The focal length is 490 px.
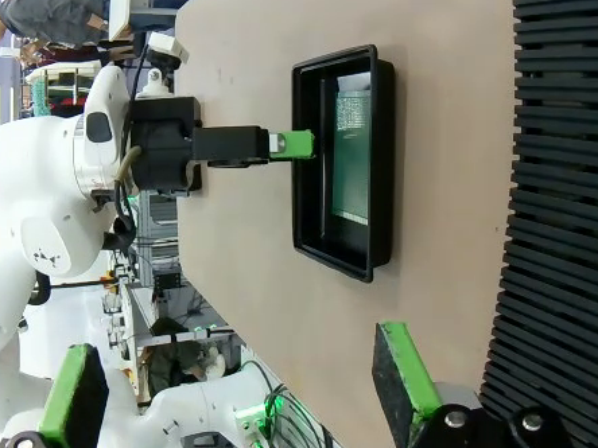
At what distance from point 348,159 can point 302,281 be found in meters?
0.172

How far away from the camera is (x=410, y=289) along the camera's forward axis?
0.390 metres

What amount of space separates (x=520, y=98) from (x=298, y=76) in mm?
260

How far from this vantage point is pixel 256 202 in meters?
0.663

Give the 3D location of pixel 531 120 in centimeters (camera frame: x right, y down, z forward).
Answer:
(13.1, -5.7, 24.9)

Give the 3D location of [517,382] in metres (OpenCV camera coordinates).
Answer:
(0.135, 0.096, 0.267)

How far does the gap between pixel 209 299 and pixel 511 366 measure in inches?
27.29

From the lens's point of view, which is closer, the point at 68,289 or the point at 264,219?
the point at 264,219

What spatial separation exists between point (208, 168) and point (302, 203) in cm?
39.9

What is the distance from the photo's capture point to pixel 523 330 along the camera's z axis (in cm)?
26.5

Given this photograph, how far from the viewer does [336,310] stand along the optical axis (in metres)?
0.498

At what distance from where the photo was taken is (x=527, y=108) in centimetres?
25.0

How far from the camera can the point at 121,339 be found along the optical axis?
246.3 cm

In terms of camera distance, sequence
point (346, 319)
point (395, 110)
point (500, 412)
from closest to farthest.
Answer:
point (500, 412)
point (395, 110)
point (346, 319)

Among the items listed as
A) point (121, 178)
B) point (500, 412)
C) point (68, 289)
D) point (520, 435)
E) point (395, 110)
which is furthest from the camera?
point (68, 289)

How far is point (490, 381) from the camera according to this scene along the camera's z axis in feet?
0.942

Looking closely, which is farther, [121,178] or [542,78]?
[121,178]

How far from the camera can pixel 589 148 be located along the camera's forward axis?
217 mm

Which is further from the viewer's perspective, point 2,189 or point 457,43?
point 2,189

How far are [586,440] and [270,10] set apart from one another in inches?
22.10

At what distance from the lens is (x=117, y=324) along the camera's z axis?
98.60 inches

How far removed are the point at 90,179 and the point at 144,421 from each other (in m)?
0.639

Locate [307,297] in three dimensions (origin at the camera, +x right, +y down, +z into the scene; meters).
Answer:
(0.010, 0.084, 0.551)
